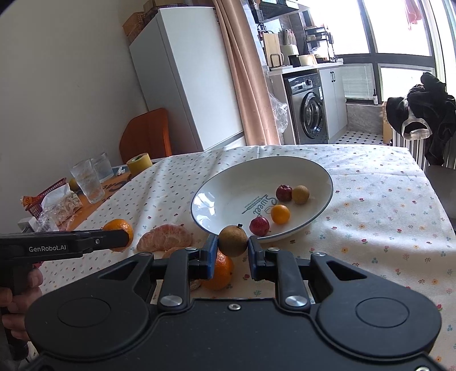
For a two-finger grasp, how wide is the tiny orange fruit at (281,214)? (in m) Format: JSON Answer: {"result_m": 0.025}
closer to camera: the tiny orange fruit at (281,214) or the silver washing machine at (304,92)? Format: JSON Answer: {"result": "tiny orange fruit"}
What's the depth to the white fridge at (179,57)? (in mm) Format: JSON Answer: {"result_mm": 920}
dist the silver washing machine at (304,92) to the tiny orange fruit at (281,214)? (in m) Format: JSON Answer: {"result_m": 1.733}
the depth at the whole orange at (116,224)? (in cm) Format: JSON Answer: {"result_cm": 20.7}
